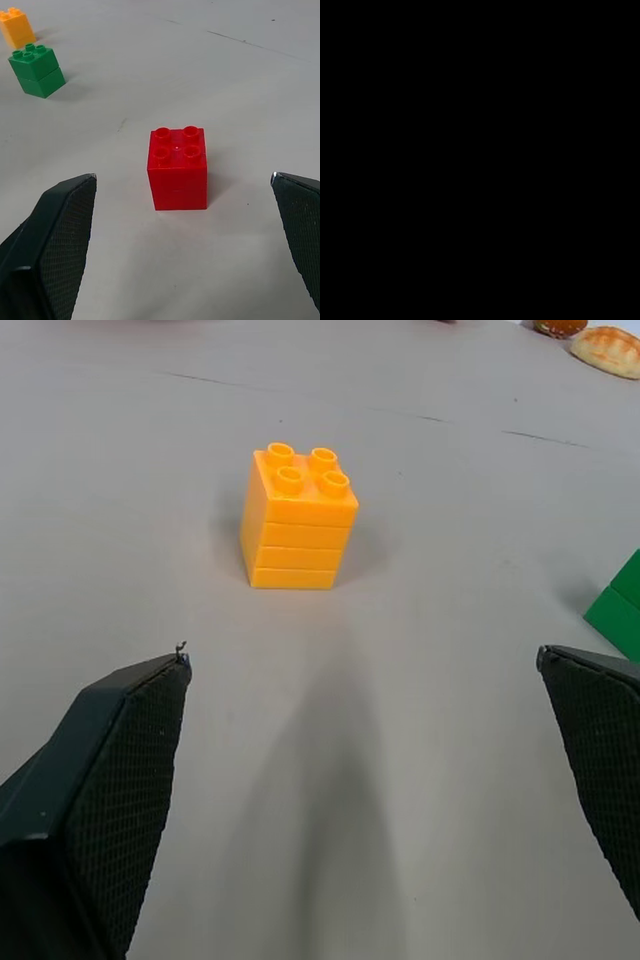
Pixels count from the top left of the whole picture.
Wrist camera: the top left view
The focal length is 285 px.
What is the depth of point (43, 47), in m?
0.259
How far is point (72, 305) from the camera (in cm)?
7.3
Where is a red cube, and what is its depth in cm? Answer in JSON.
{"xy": [177, 168], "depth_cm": 14.0}
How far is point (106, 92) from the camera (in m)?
0.264
